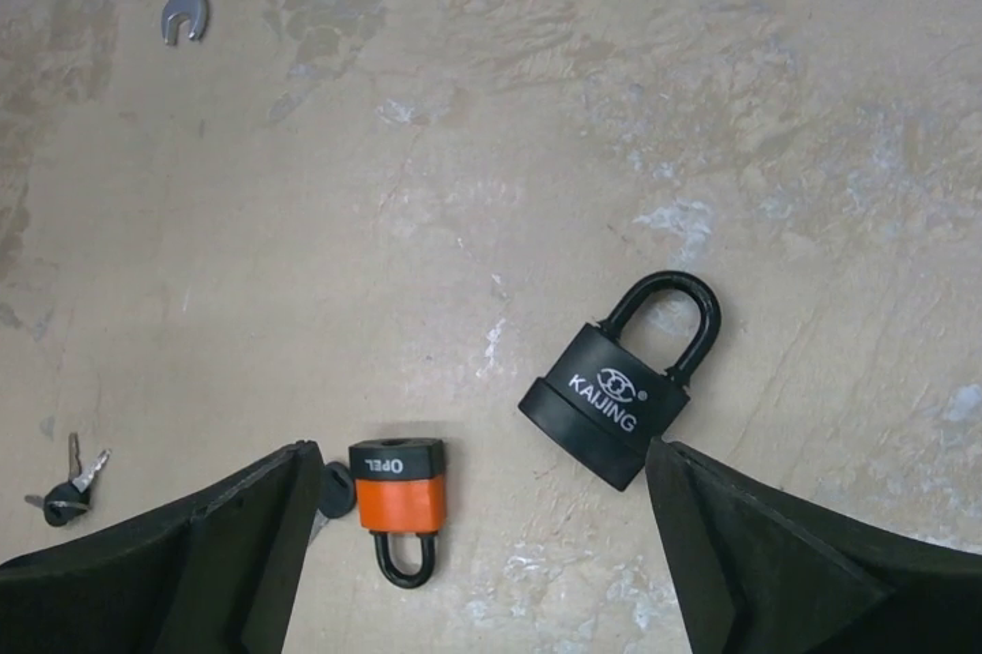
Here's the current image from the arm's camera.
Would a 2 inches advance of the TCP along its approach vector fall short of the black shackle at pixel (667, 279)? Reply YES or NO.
YES.

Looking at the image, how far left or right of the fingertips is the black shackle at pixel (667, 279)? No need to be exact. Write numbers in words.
Three inches to the right.

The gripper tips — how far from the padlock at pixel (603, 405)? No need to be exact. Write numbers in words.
Four inches.

